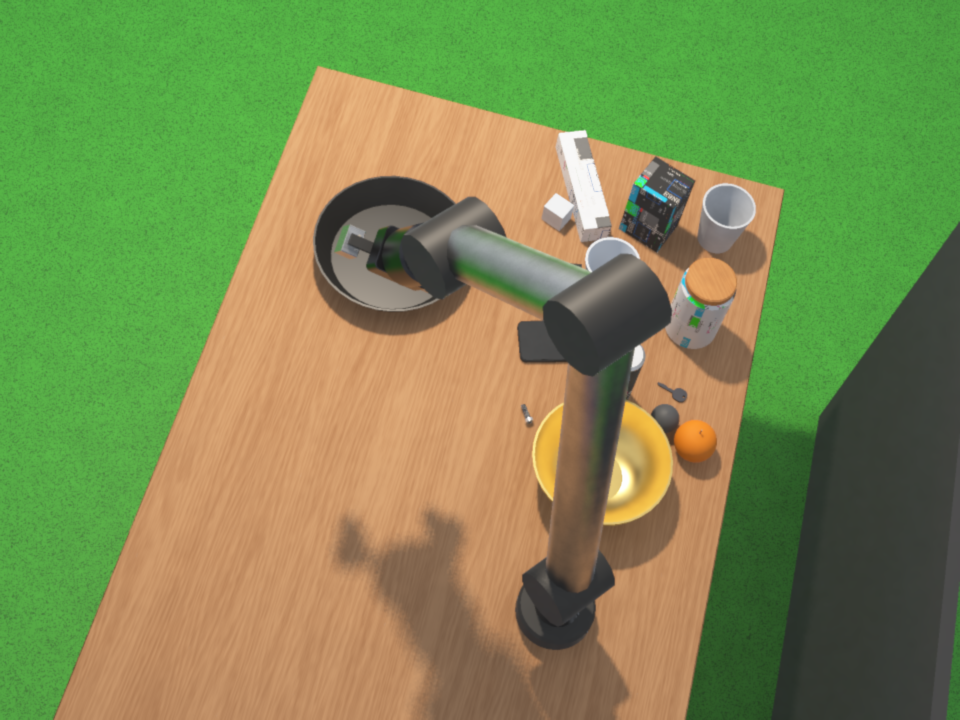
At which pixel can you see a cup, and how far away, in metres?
(726,213), 2.186 metres

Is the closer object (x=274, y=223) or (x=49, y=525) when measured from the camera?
(x=274, y=223)

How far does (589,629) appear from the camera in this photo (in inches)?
74.36

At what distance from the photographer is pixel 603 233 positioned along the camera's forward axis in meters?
2.164

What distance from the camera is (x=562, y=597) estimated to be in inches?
67.92

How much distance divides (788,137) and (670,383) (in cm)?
133.8

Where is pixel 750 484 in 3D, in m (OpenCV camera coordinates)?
(0.545, 0.251, 2.802)

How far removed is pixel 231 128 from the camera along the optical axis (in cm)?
308.8

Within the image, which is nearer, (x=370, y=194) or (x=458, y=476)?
(x=458, y=476)

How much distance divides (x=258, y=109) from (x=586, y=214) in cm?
121.8

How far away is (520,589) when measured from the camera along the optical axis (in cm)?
187.3

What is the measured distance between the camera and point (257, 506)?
1927 mm

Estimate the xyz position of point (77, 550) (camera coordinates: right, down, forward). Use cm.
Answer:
(-75.7, 35.8, 261.6)

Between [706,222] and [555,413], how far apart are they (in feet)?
1.330

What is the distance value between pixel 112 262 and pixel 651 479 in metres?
1.428

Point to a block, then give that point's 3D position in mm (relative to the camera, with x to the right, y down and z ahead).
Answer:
(557, 212), at (120, -228, 2151)

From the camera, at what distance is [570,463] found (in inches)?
57.85

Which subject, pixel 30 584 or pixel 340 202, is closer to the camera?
pixel 340 202

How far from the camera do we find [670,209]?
2.073 metres
